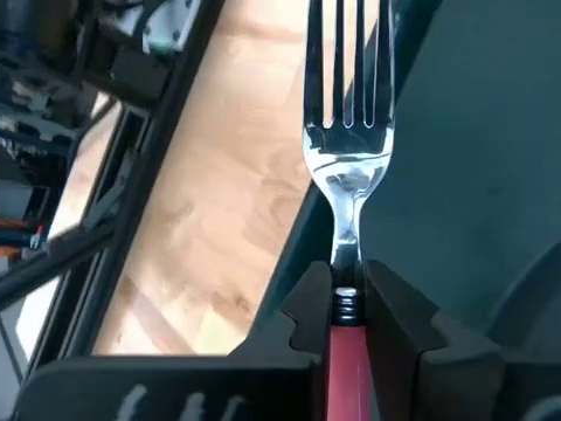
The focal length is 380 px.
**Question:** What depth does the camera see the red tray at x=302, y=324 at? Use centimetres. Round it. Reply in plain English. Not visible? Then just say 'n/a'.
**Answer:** n/a

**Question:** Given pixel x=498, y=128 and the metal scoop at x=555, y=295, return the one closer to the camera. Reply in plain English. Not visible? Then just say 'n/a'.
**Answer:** n/a

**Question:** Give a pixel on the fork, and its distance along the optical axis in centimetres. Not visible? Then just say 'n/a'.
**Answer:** x=345, y=139, 10 centimeters

